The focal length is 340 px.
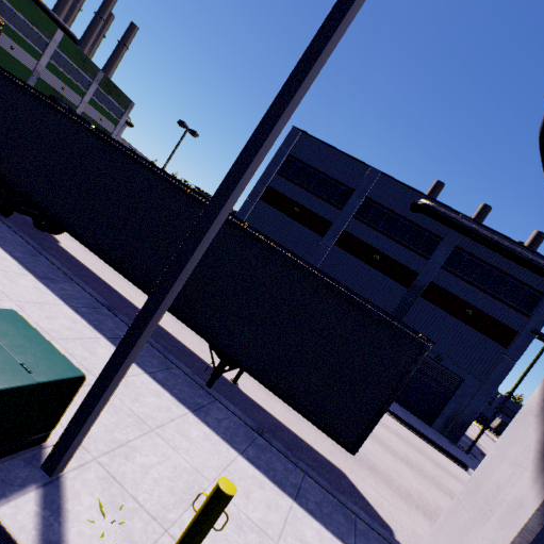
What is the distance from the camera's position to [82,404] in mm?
3553

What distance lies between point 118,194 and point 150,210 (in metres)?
1.11

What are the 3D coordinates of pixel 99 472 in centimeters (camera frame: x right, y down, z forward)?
(-209, 244, 394)

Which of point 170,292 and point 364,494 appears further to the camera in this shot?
point 364,494

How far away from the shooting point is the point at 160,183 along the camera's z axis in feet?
29.4

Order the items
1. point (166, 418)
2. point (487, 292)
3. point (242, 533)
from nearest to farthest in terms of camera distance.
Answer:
point (242, 533) < point (166, 418) < point (487, 292)

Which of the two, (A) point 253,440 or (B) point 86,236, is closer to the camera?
(A) point 253,440

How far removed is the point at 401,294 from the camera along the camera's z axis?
27.0 metres

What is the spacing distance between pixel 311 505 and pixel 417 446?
46.5 feet

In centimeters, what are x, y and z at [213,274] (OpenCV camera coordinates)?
(-140, 8, 819)

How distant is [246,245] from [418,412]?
24.1 meters

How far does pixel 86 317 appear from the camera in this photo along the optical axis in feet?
24.9

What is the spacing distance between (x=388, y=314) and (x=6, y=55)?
62.2m

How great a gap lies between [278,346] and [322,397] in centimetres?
144

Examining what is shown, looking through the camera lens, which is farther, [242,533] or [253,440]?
[253,440]

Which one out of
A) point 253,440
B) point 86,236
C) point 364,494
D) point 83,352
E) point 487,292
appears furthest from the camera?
point 487,292

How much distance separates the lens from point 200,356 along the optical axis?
10474 millimetres

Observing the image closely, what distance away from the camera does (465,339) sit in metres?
25.4

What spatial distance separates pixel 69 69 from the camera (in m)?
54.6

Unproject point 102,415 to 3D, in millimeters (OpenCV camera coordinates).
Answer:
(-2522, 2156, 4909)

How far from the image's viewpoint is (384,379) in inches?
270

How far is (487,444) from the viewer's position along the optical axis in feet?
145

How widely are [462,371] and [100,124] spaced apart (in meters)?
67.7
